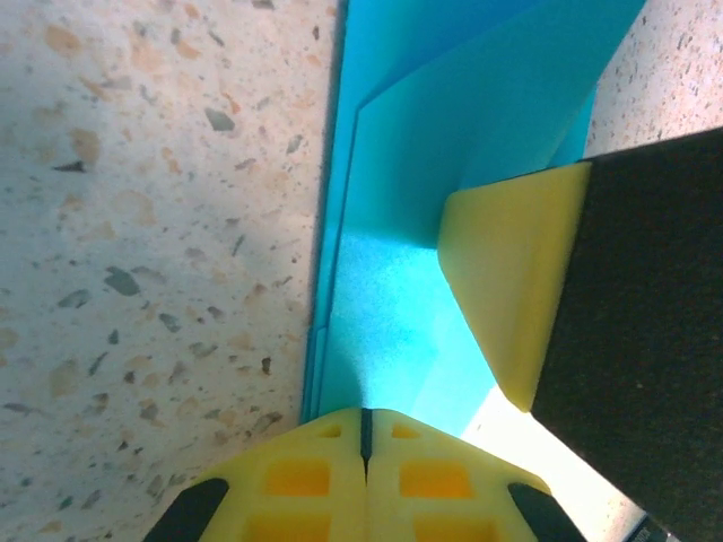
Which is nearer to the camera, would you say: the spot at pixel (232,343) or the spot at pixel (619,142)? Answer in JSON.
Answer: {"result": "spot at pixel (232,343)"}
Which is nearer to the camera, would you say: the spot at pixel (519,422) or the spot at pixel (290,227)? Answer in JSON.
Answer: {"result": "spot at pixel (290,227)"}
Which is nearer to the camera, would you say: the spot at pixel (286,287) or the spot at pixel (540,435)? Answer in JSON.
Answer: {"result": "spot at pixel (286,287)"}
